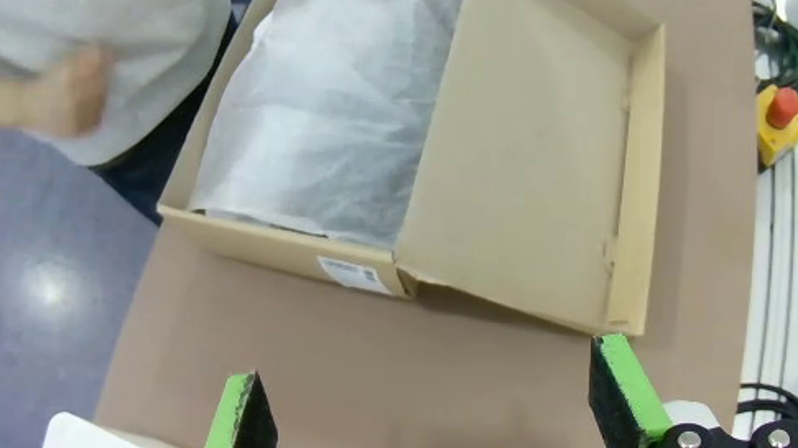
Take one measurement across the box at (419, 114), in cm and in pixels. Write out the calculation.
Physical span ≈ 44.2 cm
Opposite edges: (214, 76), (660, 159)
Span in pixels = √((660 − 214)² + (159 − 76)²) = 454 px
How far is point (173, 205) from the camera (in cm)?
49.9
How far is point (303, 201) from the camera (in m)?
0.51
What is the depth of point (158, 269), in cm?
58.1
